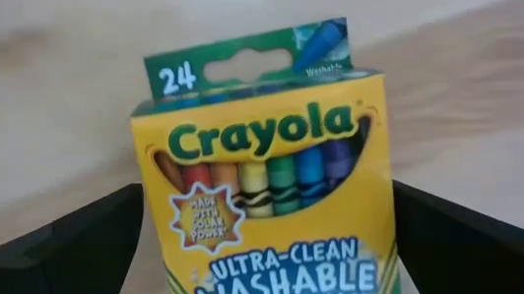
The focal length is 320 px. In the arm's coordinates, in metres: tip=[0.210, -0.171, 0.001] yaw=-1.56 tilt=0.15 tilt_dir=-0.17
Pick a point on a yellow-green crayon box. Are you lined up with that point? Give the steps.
Yellow-green crayon box: pixel (273, 182)
Where the gripper would land: (261, 196)
Offset right in the picture ≈ 0.001 m
Offset up in the picture ≈ 0.011 m
Picture right, in the arm's axes = (cos(yaw), sin(yaw)) = (cos(-1.56), sin(-1.56)) = (0.011, -1.000)
Picture up, in the arm's axes = (-sin(yaw), cos(yaw)) = (1.000, 0.011)
Move = offset right × picture right + offset up × picture up = 0.001 × (0.011, -1.000) + 0.011 × (1.000, 0.011) = (0.011, -0.001) m
New position = tip + move = (0.210, -0.171) + (0.011, -0.001) = (0.221, -0.172) m
Distance to move = √(0.011² + (-0.001)²) = 0.011 m
Lined up (within 0.02 m)? 0.011 < 0.02, so yes
